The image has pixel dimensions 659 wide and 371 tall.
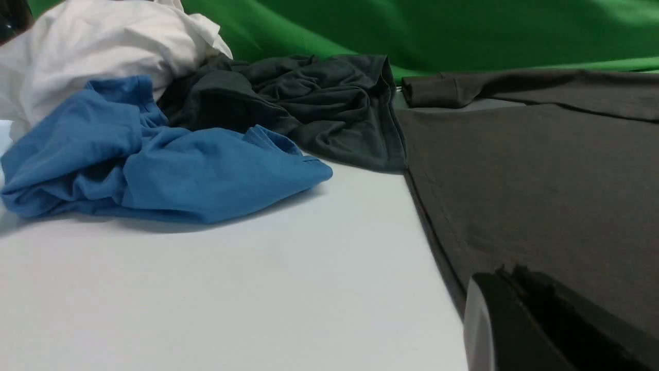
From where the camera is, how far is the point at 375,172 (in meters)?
0.468

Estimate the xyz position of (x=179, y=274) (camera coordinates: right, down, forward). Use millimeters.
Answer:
(-114, 63, 351)

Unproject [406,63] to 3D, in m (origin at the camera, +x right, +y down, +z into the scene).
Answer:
(0.105, -0.178, 0.646)

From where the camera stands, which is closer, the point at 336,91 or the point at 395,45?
the point at 336,91

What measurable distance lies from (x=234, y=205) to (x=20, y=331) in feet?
0.566

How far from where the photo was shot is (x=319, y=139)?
0.501m

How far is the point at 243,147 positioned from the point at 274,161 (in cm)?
3.1

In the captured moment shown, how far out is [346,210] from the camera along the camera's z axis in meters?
0.414

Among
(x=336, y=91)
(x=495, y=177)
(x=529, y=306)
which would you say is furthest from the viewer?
(x=336, y=91)

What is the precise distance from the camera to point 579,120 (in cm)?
55.2

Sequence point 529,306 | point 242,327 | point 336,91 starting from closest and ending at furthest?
point 529,306 → point 242,327 → point 336,91

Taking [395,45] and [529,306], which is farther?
[395,45]

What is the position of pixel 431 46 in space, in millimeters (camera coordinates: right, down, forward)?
(137, -197, 636)

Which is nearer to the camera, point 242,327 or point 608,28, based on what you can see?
point 242,327

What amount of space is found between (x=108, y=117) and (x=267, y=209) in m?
0.150

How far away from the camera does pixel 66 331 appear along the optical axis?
12.17 inches

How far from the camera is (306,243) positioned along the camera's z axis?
1.238ft

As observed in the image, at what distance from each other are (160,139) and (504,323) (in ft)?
1.202

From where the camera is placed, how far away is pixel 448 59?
2.126ft

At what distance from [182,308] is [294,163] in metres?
0.163

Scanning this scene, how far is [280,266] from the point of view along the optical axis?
0.356 m

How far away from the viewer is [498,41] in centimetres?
64.1

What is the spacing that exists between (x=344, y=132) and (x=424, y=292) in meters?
0.247
